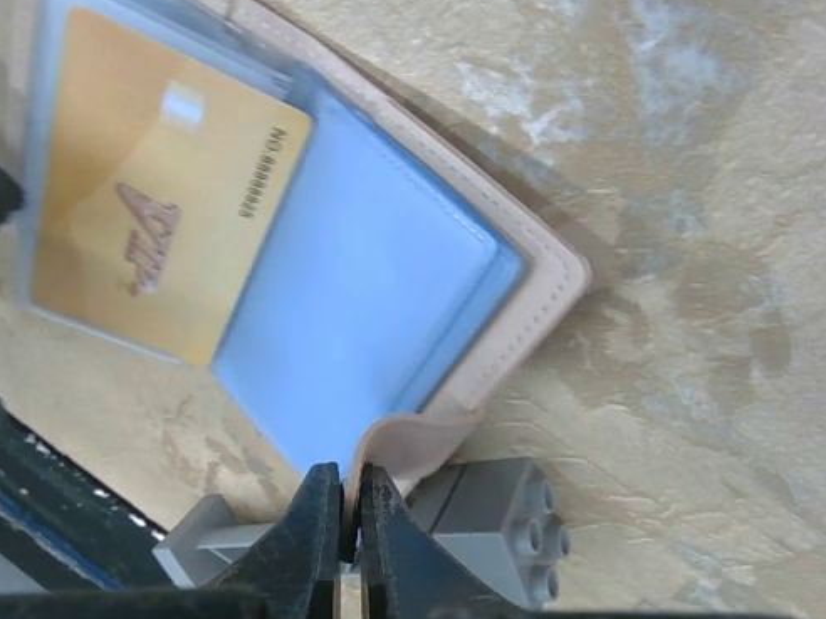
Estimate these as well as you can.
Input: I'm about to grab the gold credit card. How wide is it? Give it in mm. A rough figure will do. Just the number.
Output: 55
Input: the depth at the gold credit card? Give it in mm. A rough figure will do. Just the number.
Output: 155
